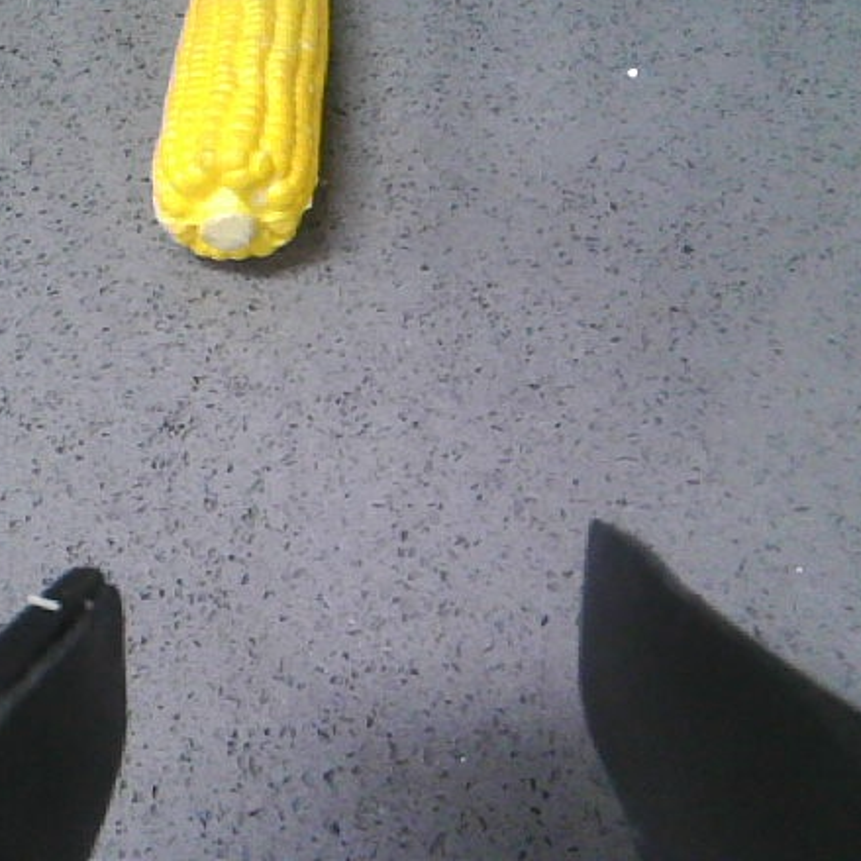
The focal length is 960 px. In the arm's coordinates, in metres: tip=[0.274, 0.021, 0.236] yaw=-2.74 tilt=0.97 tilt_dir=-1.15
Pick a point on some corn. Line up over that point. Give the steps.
Corn: pixel (242, 116)
Where the gripper would land: (382, 825)
Error right in the picture: about -0.032 m
Error up in the picture: about 0.173 m
Picture right, in the arm's axes = (cos(yaw), sin(yaw)) = (cos(-2.74), sin(-2.74)) = (-0.920, -0.391)
Picture up, in the arm's axes = (-sin(yaw), cos(yaw)) = (0.391, -0.920)
Move = error right * picture right + error up * picture up = -0.032 * (-0.920, -0.391) + 0.173 * (0.391, -0.920) = (0.097, -0.147) m
Goal = tip + move = (0.274, 0.021) + (0.097, -0.147) = (0.371, -0.126) m
Distance to move = sqrt(0.097^2 + (-0.147)^2) = 0.176 m
Lined up before the move (within 0.02 m)? 0.176 >= 0.02, so no
